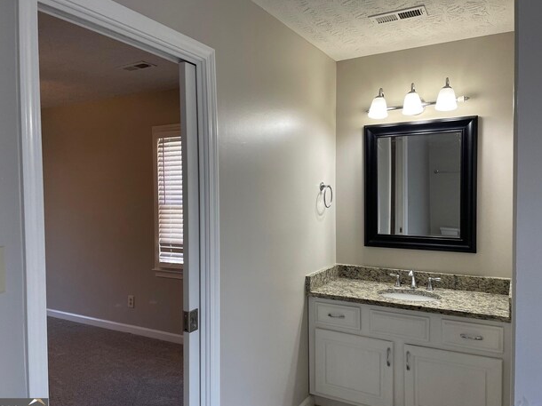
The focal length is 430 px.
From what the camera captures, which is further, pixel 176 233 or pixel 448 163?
pixel 176 233

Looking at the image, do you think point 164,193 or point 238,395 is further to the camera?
point 164,193

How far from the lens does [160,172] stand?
13.6 ft

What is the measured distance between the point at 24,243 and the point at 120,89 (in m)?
3.16

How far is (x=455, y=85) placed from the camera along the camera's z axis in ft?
9.54

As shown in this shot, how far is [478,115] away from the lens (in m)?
2.85

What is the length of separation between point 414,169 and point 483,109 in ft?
1.90

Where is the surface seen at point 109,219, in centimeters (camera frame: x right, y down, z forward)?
(-169, 18, 445)

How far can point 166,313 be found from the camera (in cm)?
416

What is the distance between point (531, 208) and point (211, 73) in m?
1.36

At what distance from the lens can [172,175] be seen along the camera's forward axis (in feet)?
13.4

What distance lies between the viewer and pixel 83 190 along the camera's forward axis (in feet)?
15.2

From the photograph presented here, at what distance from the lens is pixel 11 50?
1.16 m

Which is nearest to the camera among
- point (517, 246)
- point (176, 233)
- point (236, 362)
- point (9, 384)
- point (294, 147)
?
point (9, 384)

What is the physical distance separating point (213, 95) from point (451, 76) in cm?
184

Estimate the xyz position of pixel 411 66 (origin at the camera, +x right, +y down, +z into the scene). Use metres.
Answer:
(1.01, -0.98, 3.05)

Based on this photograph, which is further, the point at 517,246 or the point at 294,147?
the point at 294,147

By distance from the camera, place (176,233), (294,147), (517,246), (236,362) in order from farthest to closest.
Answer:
(176,233) > (294,147) > (236,362) > (517,246)

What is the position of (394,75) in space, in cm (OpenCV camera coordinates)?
(90, -93, 311)

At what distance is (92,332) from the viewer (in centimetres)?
440

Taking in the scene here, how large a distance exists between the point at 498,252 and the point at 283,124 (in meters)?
1.64

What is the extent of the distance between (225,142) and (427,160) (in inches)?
64.7

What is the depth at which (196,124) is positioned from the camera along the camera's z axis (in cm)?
189
